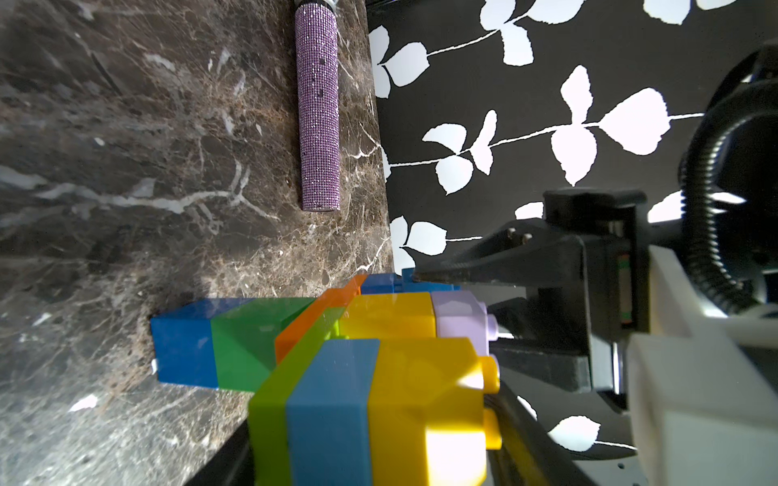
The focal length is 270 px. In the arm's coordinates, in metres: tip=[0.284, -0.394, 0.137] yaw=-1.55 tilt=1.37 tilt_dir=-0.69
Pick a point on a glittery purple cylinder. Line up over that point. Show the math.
Glittery purple cylinder: at (314, 17)
Spot straight below the gripper: (382, 389)
Gap right in the image ~ 0.040 m (measured parallel to the ground, though from here the point appears left of the landing spot)
Gap up in the image ~ 0.285 m
Image right, in the arm's axes = (cos(yaw), sin(yaw)) = (cos(-1.55), sin(-1.55)) = (0.021, -1.000)
Image up, in the arm's axes = (-sin(yaw), cos(yaw)) = (1.000, 0.021)
Move = gap right * image right + gap up * image up = 0.040 * (0.021, -1.000) + 0.285 * (1.000, 0.021) = (0.286, -0.034) m
Goal = tip + move = (0.284, -0.394) + (0.286, -0.034) = (0.570, -0.428) m
Length of the move = sqrt(0.286**2 + (-0.034)**2) = 0.288 m
Already lined up (within 0.02 m)? 0.288 >= 0.02, so no
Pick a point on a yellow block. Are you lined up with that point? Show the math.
Yellow block: at (382, 316)
Spot straight below the gripper: (382, 389)
Gap right in the image ~ 0.001 m
Gap up in the image ~ 0.024 m
Image right, in the arm's axes = (cos(yaw), sin(yaw)) = (cos(-1.55), sin(-1.55)) = (0.021, -1.000)
Image up, in the arm's axes = (-sin(yaw), cos(yaw)) = (1.000, 0.021)
Move = gap right * image right + gap up * image up = 0.001 * (0.021, -1.000) + 0.024 * (1.000, 0.021) = (0.024, 0.000) m
Goal = tip + move = (0.284, -0.394) + (0.024, 0.000) = (0.308, -0.394) m
Length of the move = sqrt(0.024**2 + 0.000**2) = 0.024 m
Lined up (within 0.02 m)? 0.024 >= 0.02, so no
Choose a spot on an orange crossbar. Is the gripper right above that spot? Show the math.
Orange crossbar: at (336, 297)
Spot straight below the gripper: (382, 389)
Gap right in the image ~ 0.013 m (measured parallel to the ground, though from here the point appears left of the landing spot)
Gap up in the image ~ 0.034 m
Image right, in the arm's axes = (cos(yaw), sin(yaw)) = (cos(-1.55), sin(-1.55)) = (0.021, -1.000)
Image up, in the arm's axes = (-sin(yaw), cos(yaw)) = (1.000, 0.021)
Move = gap right * image right + gap up * image up = 0.013 * (0.021, -1.000) + 0.034 * (1.000, 0.021) = (0.034, -0.012) m
Goal = tip + move = (0.284, -0.394) + (0.034, -0.012) = (0.318, -0.406) m
Length of the move = sqrt(0.034**2 + (-0.012)**2) = 0.036 m
Lined up (within 0.02 m)? 0.036 >= 0.02, so no
